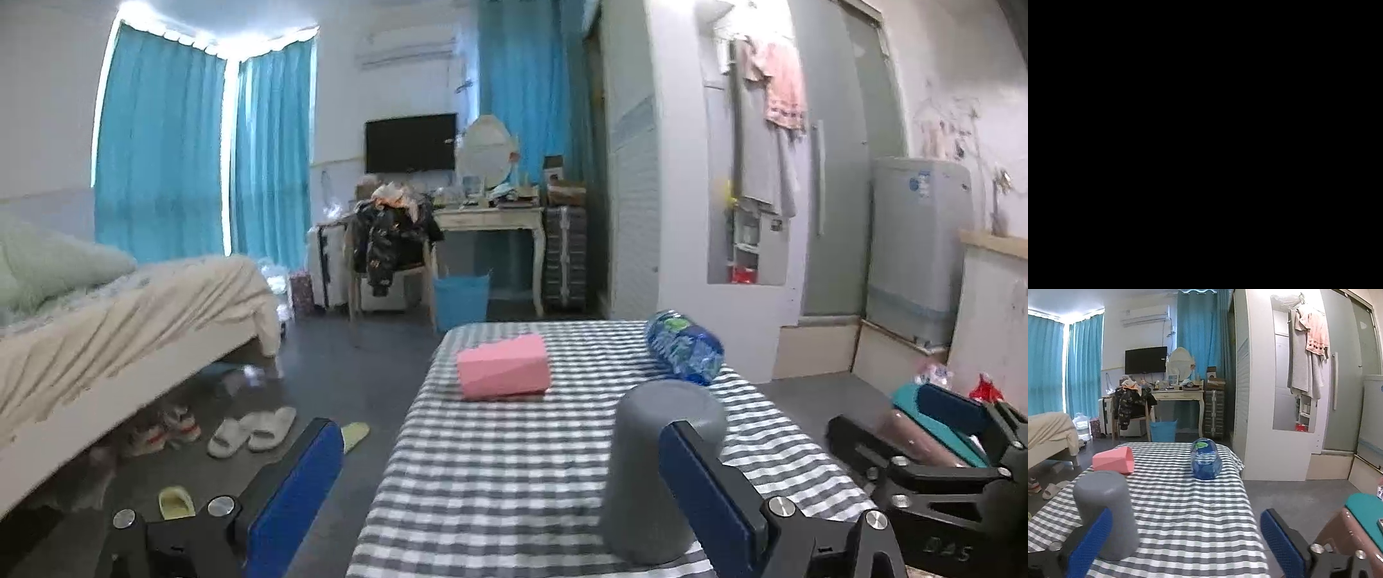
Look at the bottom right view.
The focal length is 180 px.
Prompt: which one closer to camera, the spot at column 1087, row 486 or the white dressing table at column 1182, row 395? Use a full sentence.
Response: The nearer to the camera, of the spot at column 1087, row 486 and the white dressing table at column 1182, row 395, is the spot at column 1087, row 486.

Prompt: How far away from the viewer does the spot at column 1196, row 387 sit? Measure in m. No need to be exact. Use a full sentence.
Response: Along the camera's viewing axis, the spot at column 1196, row 387 is 2.5 m out.

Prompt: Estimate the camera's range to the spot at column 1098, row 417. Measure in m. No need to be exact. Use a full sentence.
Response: The z-distance from the camera to the spot at column 1098, row 417 is 2.7 m.

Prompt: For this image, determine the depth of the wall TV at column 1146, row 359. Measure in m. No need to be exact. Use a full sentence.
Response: The camera sees the wall TV at column 1146, row 359 at a depth of 2.7 m.

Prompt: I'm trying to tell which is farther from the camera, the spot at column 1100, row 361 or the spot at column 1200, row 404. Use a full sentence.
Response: Between the spot at column 1200, row 404 and the spot at column 1100, row 361, the one that lies farther from the camera is the spot at column 1100, row 361.

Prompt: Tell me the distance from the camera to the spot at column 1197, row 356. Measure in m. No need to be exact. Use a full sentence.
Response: The distance from the camera to the spot at column 1197, row 356 is 2.7 m.

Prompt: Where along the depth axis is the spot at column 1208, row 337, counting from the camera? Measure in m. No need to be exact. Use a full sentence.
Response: The range from the camera to the spot at column 1208, row 337 is 2.6 m.

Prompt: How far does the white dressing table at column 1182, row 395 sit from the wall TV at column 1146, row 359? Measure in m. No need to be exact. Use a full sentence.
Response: From the wall TV at column 1146, row 359 to the white dressing table at column 1182, row 395 it is 0.9 m.

